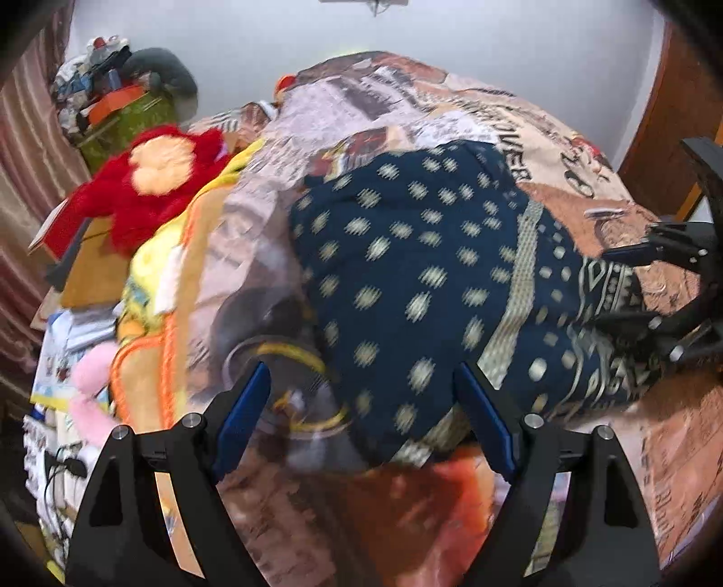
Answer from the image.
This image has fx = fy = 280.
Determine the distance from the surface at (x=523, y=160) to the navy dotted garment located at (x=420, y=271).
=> The distance of the surface at (x=523, y=160) from the navy dotted garment located at (x=420, y=271) is about 34.1 cm.
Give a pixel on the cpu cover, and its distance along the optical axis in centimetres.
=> I can't see the cpu cover here.
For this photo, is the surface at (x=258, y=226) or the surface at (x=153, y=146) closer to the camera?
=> Weighing the surface at (x=258, y=226) against the surface at (x=153, y=146) for camera distance, the nearer is the surface at (x=258, y=226).
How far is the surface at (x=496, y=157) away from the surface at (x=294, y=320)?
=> Between the surface at (x=496, y=157) and the surface at (x=294, y=320), the distance is 22.0 cm.
